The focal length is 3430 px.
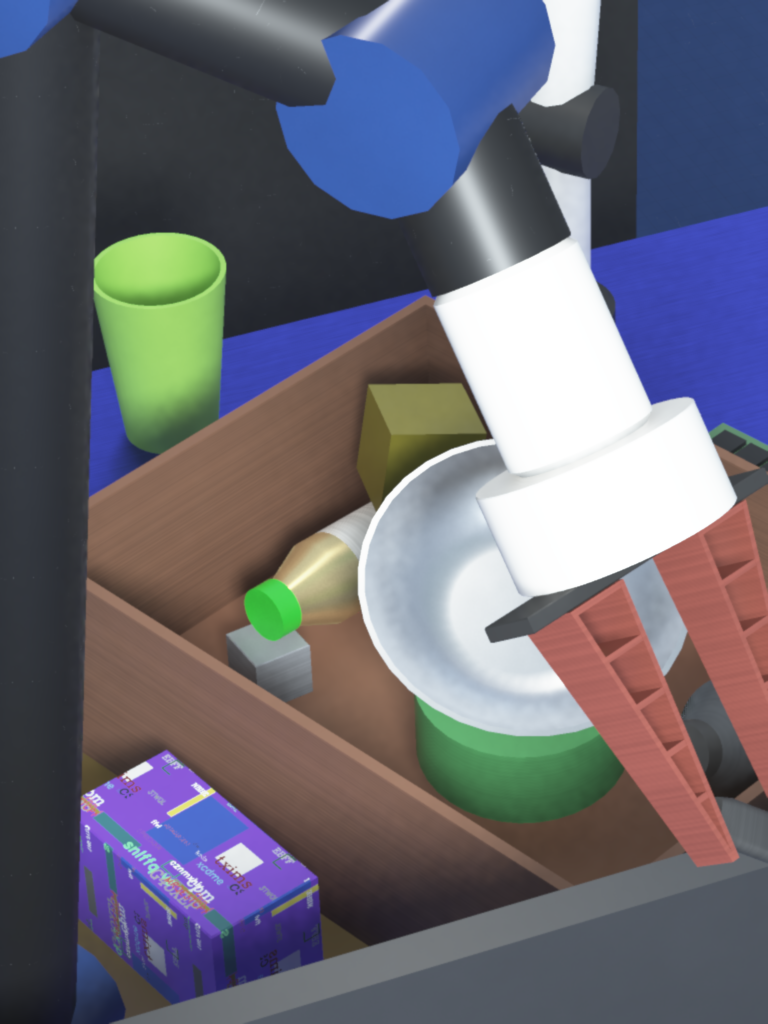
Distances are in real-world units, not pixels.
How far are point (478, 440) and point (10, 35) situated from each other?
735 mm

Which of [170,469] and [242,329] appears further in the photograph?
[242,329]

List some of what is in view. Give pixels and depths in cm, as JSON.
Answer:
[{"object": "cup", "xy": [163, 334], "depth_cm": 193.9}]

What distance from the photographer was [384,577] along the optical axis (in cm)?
170.0

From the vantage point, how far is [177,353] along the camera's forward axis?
6.398 feet

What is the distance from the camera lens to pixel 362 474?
184.6cm

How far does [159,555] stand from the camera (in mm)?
1822

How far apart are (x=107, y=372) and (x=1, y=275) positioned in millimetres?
892

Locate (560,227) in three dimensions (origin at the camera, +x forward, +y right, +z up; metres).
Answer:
(1.156, 0.059, 0.096)

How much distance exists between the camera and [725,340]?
2072 mm

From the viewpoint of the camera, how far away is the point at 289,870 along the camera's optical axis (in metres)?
1.609

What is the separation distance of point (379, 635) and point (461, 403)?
19.8 cm

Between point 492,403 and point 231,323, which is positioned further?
point 231,323

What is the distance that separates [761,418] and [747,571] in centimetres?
81.0

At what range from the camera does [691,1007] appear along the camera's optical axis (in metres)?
1.404

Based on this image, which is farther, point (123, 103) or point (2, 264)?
point (123, 103)

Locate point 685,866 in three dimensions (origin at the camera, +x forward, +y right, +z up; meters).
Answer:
(1.374, 0.121, -0.142)

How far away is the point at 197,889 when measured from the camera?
160.1 centimetres
